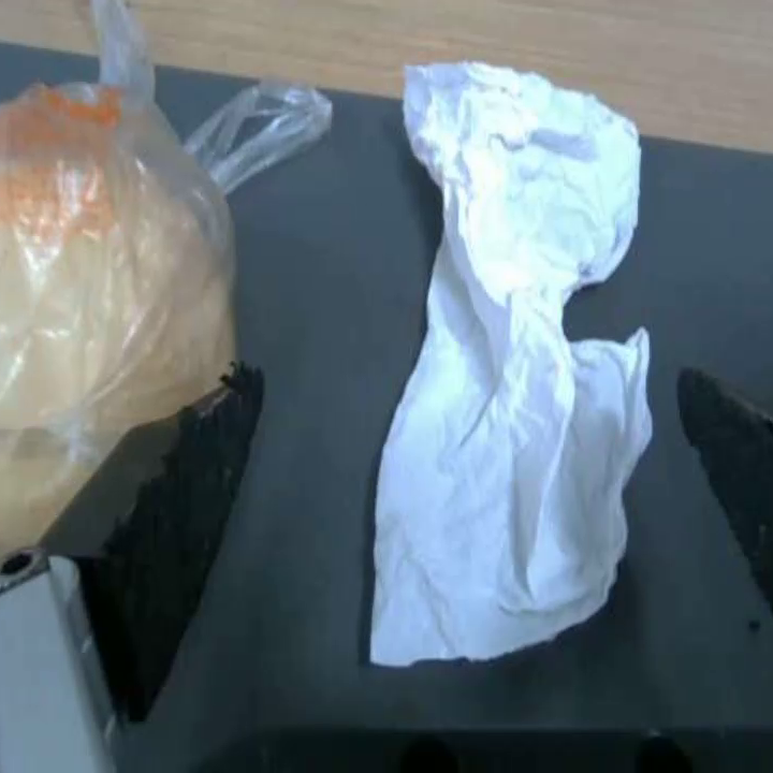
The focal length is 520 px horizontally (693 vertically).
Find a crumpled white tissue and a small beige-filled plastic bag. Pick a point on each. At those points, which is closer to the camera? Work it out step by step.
Crumpled white tissue: at (515, 365), depth: about 14.2 cm
Small beige-filled plastic bag: at (47, 301), depth: about 9.4 cm
Compare the depths: 9.4 < 14.2
Closer to the camera: small beige-filled plastic bag
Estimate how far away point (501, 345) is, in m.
0.15
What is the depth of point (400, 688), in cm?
11.6
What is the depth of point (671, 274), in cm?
19.1
